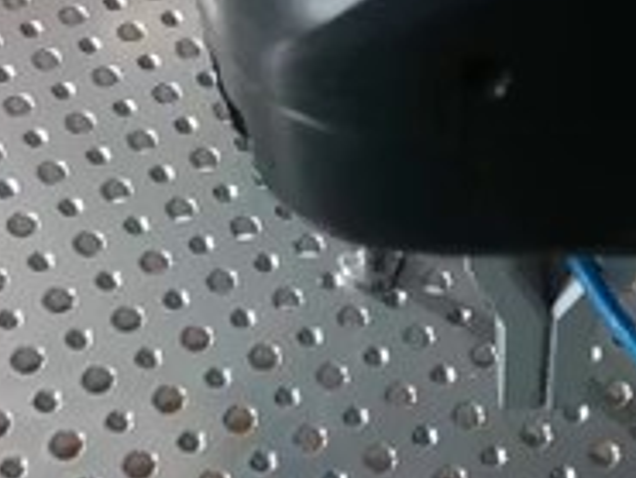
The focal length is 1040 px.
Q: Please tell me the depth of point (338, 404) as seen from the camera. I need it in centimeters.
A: 29.2 centimeters
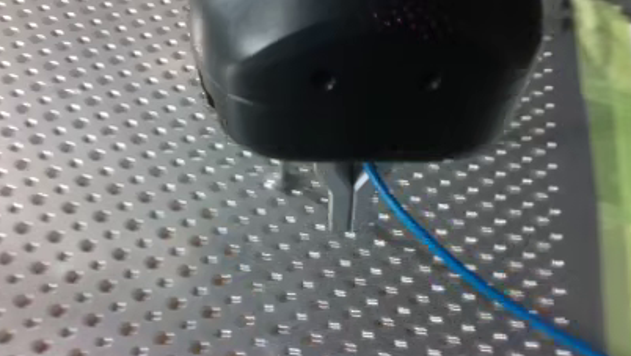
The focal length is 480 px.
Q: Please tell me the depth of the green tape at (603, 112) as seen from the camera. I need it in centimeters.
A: 39.6 centimeters
